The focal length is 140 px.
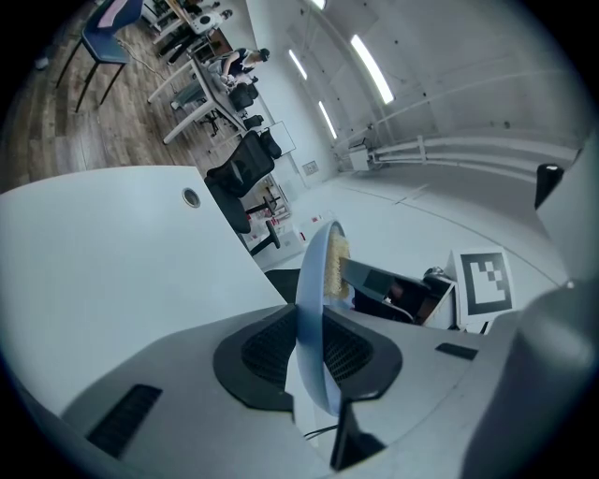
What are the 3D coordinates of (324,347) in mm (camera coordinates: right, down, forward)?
(14, 75, 81)

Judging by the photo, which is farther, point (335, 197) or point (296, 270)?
point (335, 197)

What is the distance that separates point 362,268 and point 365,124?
173.14 inches

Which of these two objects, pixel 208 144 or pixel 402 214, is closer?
pixel 402 214

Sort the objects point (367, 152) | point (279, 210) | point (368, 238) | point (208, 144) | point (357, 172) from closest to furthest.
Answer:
point (368, 238) < point (208, 144) < point (367, 152) < point (279, 210) < point (357, 172)

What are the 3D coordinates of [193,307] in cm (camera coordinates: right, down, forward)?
(-21.3, 13.6, 21.8)

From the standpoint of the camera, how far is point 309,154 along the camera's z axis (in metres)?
4.943

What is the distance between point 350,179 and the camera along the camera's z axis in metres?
3.886

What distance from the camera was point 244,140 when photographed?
3.474 feet

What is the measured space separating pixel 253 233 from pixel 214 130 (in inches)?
100.88

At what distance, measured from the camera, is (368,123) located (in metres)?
2.106

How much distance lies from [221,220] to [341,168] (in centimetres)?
581.3

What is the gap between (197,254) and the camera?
0.288 metres

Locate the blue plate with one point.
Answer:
[316, 280]

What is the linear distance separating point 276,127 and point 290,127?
514mm

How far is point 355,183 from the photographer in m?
3.174

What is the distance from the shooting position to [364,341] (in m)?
0.061

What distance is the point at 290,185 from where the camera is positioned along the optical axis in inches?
116.57
